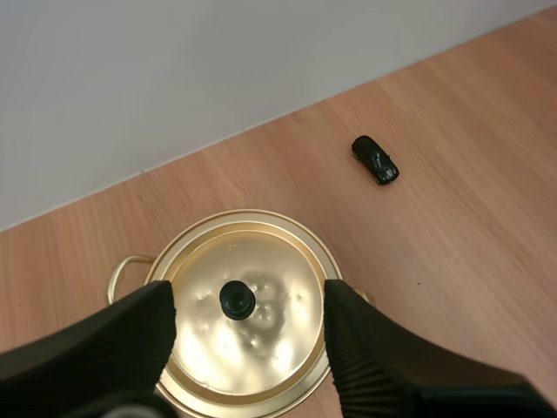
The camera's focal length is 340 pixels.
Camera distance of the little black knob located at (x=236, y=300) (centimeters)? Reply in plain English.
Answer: The camera is separated from the little black knob located at (x=236, y=300) by 25.2 cm.
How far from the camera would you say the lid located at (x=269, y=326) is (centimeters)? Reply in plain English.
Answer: Seen from the camera, the lid located at (x=269, y=326) lies at a depth of 26.5 cm.
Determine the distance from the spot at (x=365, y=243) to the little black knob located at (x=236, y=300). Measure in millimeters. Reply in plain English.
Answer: The segment joining the spot at (x=365, y=243) and the little black knob located at (x=236, y=300) has a length of 174 mm.
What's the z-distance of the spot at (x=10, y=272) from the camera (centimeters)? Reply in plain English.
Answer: In camera coordinates, the spot at (x=10, y=272) has a depth of 37.0 cm.
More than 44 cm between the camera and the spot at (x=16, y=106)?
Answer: no
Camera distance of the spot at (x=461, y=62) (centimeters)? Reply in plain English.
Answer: The spot at (x=461, y=62) sits 49.1 cm from the camera.
